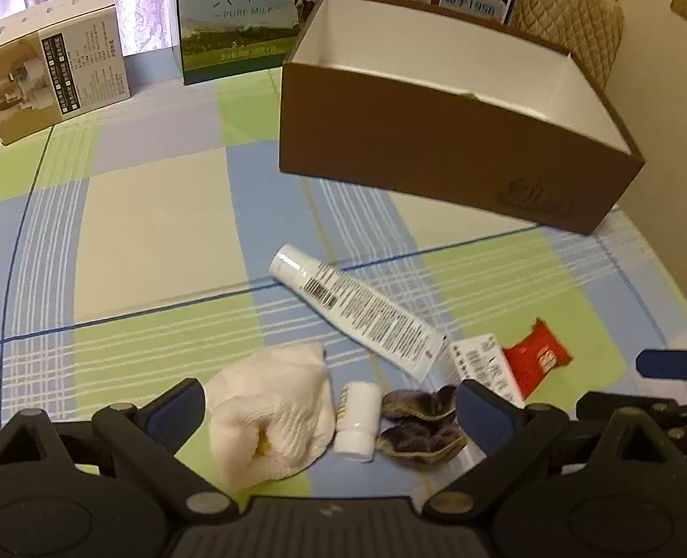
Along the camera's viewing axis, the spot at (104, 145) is 38.6 centimetres out.
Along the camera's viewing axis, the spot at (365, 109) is 31.9 centimetres out.
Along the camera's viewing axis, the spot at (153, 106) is 43.1 centimetres out.
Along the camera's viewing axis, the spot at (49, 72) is 34.3 centimetres out.
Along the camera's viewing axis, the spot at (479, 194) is 38.0 centimetres out.
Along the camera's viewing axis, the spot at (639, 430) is 7.5 centimetres out.
